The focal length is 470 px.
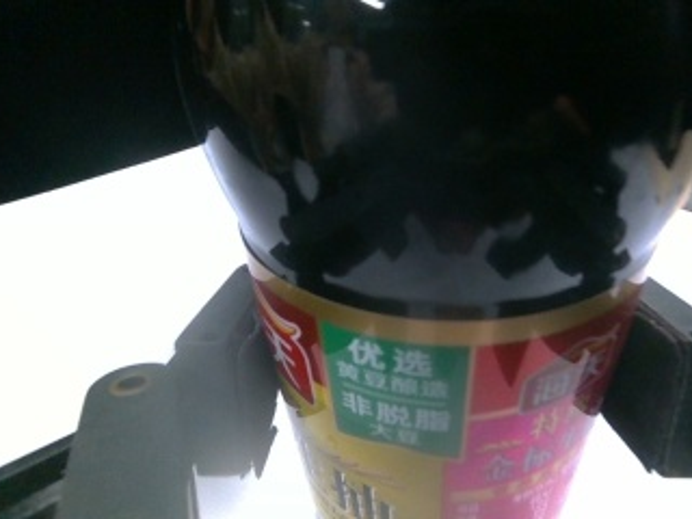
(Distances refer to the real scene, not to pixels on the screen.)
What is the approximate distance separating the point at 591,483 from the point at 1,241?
0.385 meters

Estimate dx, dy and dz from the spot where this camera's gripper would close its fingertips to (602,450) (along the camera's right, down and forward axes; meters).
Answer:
(0.079, 0.067, 0.060)

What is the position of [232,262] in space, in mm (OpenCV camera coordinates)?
(-70, 2, 299)

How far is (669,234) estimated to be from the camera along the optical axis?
0.312m

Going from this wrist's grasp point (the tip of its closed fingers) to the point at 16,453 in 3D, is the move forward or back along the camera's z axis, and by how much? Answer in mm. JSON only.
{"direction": "forward", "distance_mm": 88}

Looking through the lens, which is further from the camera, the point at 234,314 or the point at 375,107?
the point at 234,314

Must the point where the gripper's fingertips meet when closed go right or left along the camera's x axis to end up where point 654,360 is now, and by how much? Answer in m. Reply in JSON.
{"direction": "right", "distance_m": 0.028}

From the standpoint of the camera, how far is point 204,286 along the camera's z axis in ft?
0.923

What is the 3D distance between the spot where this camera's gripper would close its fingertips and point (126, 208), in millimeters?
322

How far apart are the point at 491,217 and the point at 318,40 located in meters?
0.018

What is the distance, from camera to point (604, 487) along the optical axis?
0.523ft

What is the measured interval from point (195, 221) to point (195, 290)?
0.084 m

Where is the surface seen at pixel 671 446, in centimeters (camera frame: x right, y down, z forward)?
(4.9, 2.8, 6.6)

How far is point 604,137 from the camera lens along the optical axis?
0.033 meters

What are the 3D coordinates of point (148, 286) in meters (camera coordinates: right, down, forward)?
(-0.115, 0.016, 0.286)

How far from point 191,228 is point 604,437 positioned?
280 mm

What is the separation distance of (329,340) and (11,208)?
0.428 meters

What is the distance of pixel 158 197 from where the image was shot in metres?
0.384

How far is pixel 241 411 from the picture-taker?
0.069 meters

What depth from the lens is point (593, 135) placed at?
3.3 centimetres

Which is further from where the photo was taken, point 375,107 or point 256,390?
point 256,390

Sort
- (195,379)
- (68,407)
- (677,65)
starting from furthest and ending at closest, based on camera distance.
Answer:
(68,407) > (195,379) > (677,65)

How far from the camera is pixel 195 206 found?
0.364m

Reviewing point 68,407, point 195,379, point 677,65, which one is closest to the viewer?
point 677,65

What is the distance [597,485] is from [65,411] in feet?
0.718

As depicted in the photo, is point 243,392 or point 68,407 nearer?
point 243,392

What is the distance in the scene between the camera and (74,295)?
0.935ft
